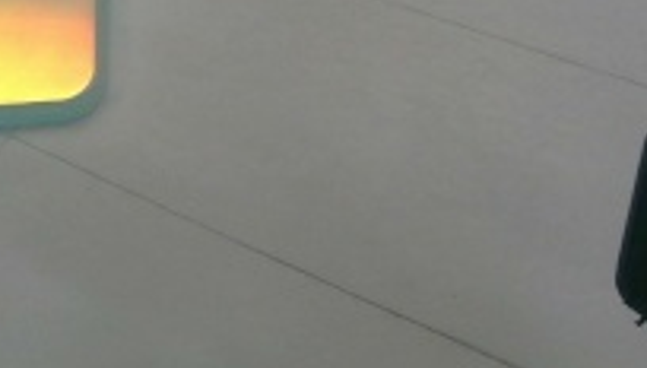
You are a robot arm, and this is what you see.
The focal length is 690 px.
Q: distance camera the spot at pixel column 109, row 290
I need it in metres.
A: I'd say 0.181 m.
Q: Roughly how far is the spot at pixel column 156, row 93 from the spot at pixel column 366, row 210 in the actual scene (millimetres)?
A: 72 mm or so.
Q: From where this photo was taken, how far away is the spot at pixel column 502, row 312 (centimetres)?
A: The depth is 18.6 cm.
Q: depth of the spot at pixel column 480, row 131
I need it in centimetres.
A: It's about 20.6 cm away.
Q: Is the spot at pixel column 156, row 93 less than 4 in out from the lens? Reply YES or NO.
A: NO
